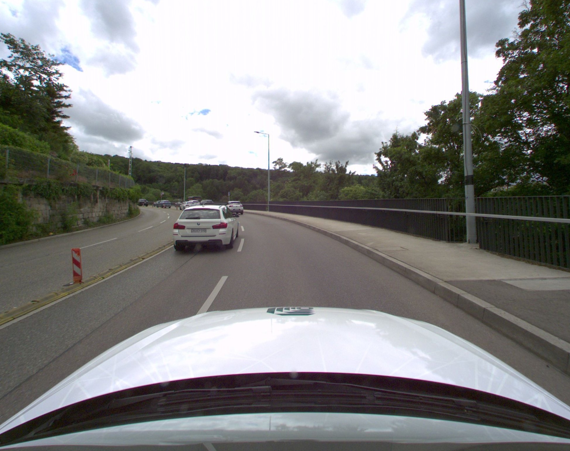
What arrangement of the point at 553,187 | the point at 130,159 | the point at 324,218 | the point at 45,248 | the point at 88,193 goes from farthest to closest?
the point at 130,159 > the point at 324,218 > the point at 88,193 > the point at 45,248 > the point at 553,187

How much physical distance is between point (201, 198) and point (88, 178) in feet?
141

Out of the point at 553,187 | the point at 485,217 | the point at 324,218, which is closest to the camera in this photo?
the point at 485,217

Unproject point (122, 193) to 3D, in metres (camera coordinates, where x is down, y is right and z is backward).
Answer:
(-2.68, -13.43, -23.43)

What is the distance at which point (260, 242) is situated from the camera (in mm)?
10774

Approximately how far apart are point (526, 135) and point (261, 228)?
41.2 ft

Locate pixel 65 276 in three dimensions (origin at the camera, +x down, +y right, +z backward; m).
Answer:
(1.02, -4.49, -5.97)

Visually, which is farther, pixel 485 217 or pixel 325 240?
pixel 325 240

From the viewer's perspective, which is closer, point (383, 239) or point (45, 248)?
point (383, 239)

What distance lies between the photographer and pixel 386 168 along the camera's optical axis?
18.2 meters

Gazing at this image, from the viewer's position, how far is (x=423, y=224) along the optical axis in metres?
9.74

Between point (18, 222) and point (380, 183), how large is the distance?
1840cm

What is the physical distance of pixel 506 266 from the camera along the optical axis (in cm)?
543

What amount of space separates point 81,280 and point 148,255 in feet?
9.64

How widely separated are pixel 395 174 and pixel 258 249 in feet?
38.0

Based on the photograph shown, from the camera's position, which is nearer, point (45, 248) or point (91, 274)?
point (91, 274)

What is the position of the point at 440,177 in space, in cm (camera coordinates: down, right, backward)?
(-245, 804, -1450)

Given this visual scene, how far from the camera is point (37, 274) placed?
266 inches

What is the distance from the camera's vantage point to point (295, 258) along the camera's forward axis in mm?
7647

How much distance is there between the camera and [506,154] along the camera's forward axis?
360 inches

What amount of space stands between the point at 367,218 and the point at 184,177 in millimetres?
67904

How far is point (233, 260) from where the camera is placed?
302 inches

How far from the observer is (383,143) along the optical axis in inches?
721
